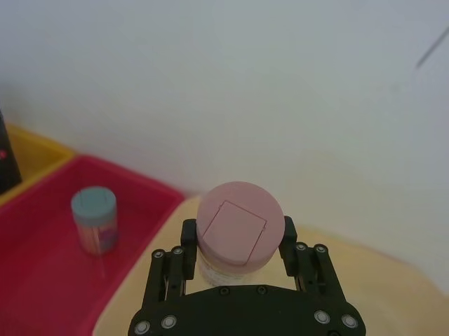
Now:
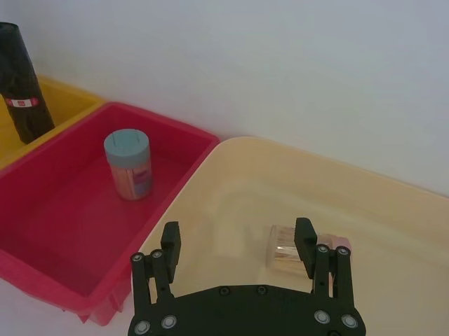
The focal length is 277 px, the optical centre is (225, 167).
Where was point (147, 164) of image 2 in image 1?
[113, 222]
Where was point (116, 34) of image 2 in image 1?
[91, 97]
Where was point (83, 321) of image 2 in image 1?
out of view
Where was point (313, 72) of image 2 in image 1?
[267, 145]
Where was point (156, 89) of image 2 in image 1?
[126, 146]
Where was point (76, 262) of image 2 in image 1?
[33, 324]
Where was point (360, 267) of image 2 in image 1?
hidden
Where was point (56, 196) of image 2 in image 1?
[17, 251]
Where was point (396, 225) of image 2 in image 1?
[343, 278]
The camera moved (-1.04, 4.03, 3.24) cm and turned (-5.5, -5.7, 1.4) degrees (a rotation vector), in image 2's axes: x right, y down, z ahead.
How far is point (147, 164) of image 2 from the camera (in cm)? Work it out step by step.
Same point in image 1: (113, 222)
Lens distortion: small
Corrected for the turn = (113, 222) rotated by (5.5, 5.7, -1.4) degrees = (146, 196)
Shift in y = 196 − 164 = 32 px
Pixels from centre = 196 − 167 = 29 px
Depth = (focal length × move down − pixels from centre × move ahead) ÷ shift = (277 × 4.03 − 29 × 3.24) ÷ 32 = (1116.31 − 93.96) ÷ 32 = 1022.35 ÷ 32 = 31.9 cm
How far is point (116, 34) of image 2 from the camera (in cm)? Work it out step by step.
Same point in image 1: (91, 97)
Lens distortion: small
Corrected for the turn = (91, 97) rotated by (5.5, 5.7, -1.4) degrees = (118, 75)
Shift in y = 75 − 34 = 41 px
Pixels from centre = 75 − 167 = -92 px
Depth = (focal length × move down − pixels from centre × move ahead) ÷ shift = (277 × 4.03 − (-92) × 3.24) ÷ 41 = (1116.31 − (-298.08)) ÷ 41 = 1414.39 ÷ 41 = 34.5 cm
